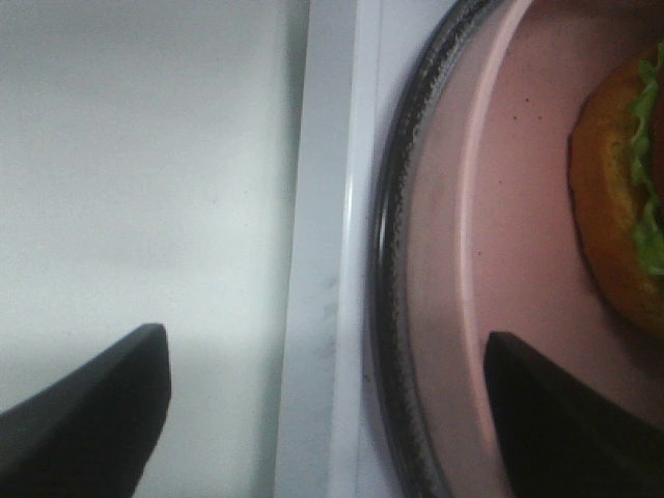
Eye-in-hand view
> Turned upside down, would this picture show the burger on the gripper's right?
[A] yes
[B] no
B
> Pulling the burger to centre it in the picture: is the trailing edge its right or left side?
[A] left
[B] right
B
